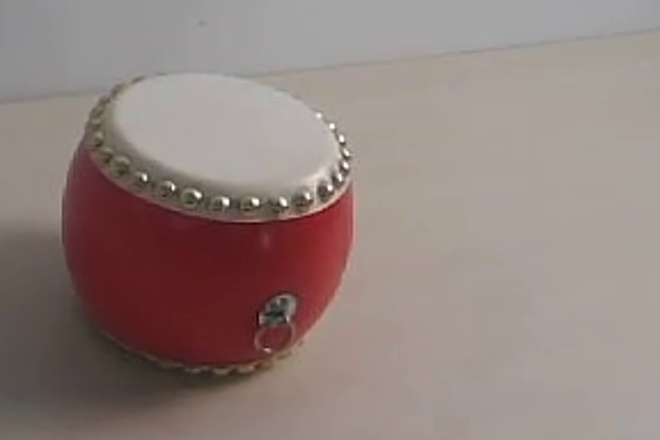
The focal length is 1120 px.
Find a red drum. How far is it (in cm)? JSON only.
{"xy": [209, 198], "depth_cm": 47.6}
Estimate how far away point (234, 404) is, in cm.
52.1
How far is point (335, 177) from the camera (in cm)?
51.2
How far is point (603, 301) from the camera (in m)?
0.651
